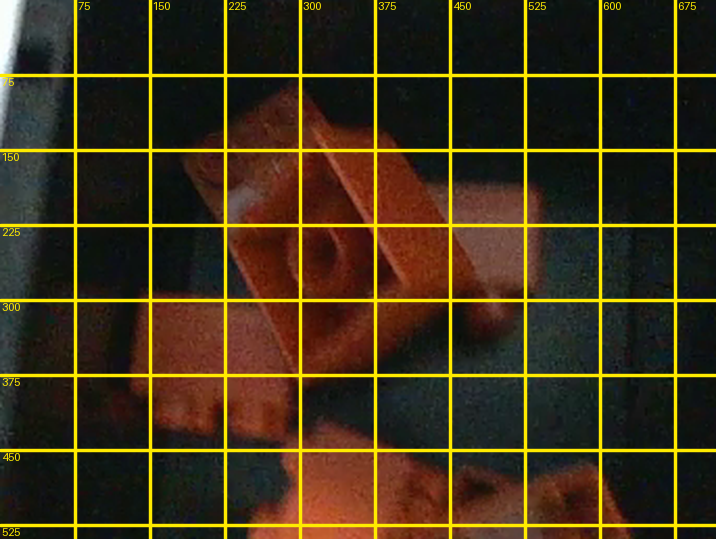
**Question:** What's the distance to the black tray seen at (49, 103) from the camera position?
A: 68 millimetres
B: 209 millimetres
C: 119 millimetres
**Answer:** C

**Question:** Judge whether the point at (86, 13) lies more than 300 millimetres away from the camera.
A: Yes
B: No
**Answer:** B

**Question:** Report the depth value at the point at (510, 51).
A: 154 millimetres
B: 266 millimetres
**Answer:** A

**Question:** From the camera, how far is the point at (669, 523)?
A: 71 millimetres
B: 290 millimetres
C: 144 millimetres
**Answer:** C

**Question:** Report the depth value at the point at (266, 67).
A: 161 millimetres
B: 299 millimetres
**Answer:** A

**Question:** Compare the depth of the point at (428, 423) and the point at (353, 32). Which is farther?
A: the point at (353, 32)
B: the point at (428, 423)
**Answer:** B

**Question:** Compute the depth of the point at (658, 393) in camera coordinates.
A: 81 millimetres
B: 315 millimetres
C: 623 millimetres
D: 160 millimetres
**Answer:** D

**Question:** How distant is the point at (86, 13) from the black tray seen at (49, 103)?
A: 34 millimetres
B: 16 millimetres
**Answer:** B

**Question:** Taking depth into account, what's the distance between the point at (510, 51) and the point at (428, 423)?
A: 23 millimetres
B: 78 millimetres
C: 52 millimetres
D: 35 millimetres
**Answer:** B

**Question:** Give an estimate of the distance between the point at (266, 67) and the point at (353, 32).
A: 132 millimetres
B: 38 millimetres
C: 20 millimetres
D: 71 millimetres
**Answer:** C

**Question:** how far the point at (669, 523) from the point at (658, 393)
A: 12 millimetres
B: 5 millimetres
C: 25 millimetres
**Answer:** C

